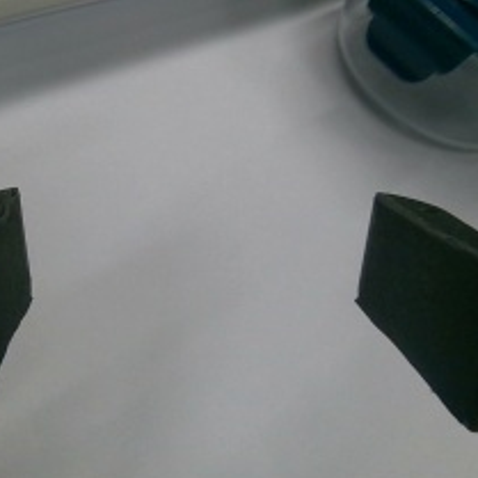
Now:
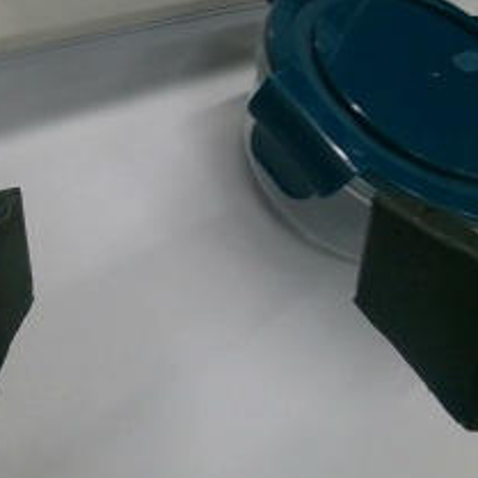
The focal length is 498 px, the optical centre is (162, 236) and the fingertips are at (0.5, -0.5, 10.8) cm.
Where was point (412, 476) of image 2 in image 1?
[424, 462]
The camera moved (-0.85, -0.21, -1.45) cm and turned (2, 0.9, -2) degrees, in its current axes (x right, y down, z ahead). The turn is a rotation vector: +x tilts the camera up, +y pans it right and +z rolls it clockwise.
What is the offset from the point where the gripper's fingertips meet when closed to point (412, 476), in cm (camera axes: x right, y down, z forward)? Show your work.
In image 1: (424, 462)
Lens distortion: small
With the camera's turn undone = (424, 462) rotated by (-2, -0.9, 2) degrees = (410, 490)
Parallax in y = 490 - 476 = 14 px
Pixels from centre = 490 - 236 = 254 px
Depth = (focal length · move down - pixels from centre · move ahead) / parallax = (498 · (-0.21) - 254 · (-1.45)) / 14 = (-104.58 - (-368.3)) / 14 = 263.72 / 14 = 18.8 cm
Right of the camera ≈ 9.5 cm
Down from the camera ≈ 9.2 cm
Offset = (right, down, depth) - fingertips = (9.5, 9.2, 18.8) - (0.5, -0.5, 10.8) = (9.0, 9.7, 8.0) cm
Between the fingers? no
